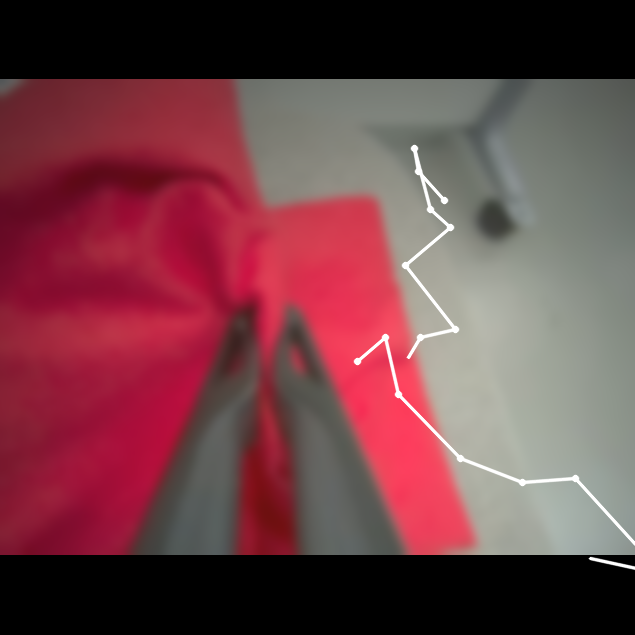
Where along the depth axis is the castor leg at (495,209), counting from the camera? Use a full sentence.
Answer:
The image puts the castor leg at (495,209) at a depth of 30.8 inches.
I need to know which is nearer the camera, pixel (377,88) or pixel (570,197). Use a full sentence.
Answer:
Of pixel (377,88) and pixel (570,197), the one in front from the camera's view is pixel (377,88).
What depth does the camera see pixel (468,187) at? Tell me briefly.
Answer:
The range from the camera to pixel (468,187) is 33.1 inches.
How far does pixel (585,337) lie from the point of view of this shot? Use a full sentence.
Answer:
The distance between the camera and pixel (585,337) comes out to 27.0 inches.
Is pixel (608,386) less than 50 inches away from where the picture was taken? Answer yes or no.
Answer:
Yes.
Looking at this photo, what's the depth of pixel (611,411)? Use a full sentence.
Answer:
In this image, the depth of pixel (611,411) is roughly 25.0 inches.
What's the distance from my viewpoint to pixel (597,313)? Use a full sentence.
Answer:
The estimated depth of pixel (597,313) from the camera is 28.0 inches.
